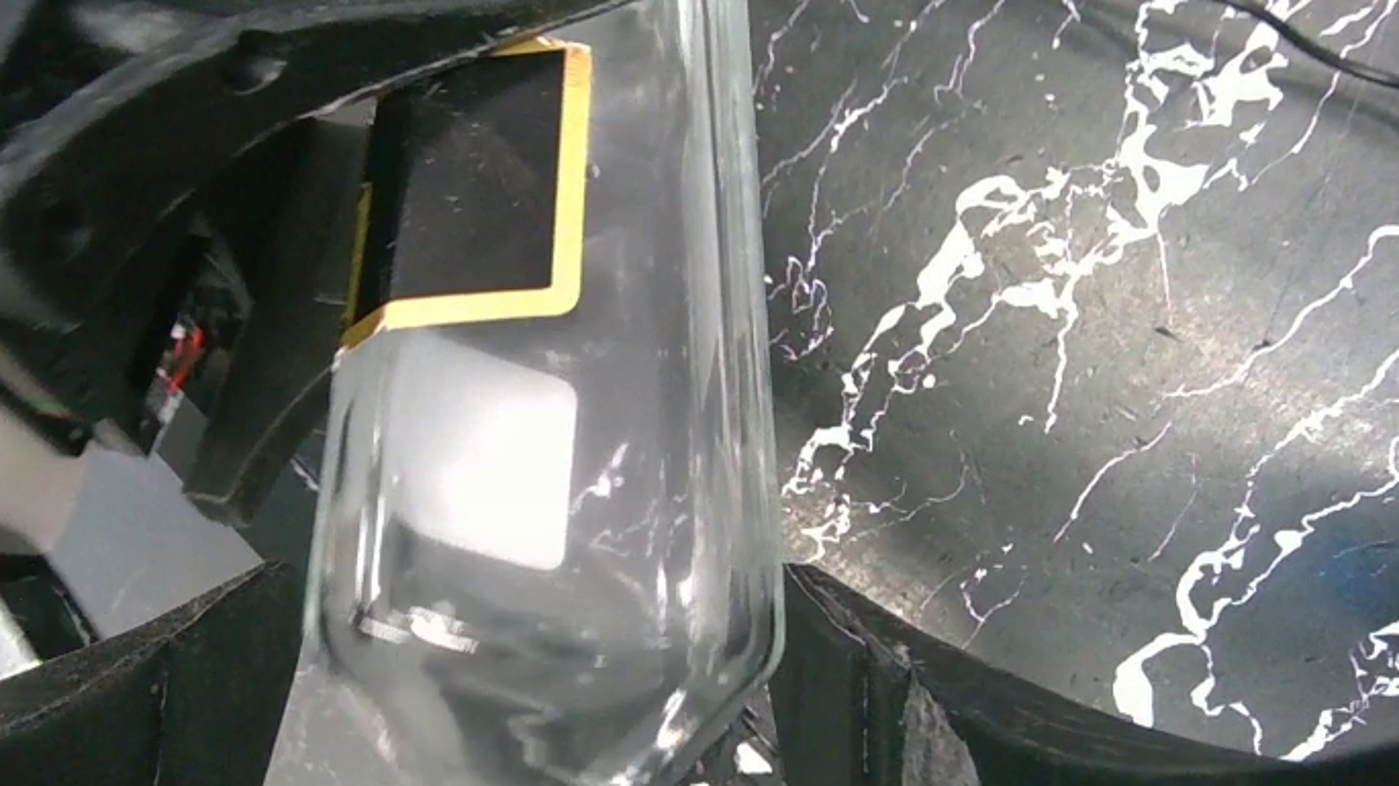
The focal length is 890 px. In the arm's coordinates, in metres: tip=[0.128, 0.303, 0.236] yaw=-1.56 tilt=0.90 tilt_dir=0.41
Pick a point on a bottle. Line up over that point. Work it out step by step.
Bottle: pixel (544, 601)
Spot straight below the gripper: (532, 581)
Gap right in the picture ≈ 0.017 m
Gap up in the picture ≈ 0.004 m
Picture right, in the arm's axes = (cos(yaw), sin(yaw)) = (cos(-1.56), sin(-1.56)) = (0.011, -1.000)
Picture up, in the arm's axes = (-sin(yaw), cos(yaw)) = (1.000, 0.011)
Move = gap right × picture right + gap up × picture up = 0.017 × (0.011, -1.000) + 0.004 × (1.000, 0.011) = (0.004, -0.017) m
Goal = tip + move = (0.128, 0.303) + (0.004, -0.017) = (0.132, 0.286) m
Length of the move = √(0.004² + (-0.017)²) = 0.017 m
Lined up already (within 0.02 m)? 0.017 < 0.02, so yes
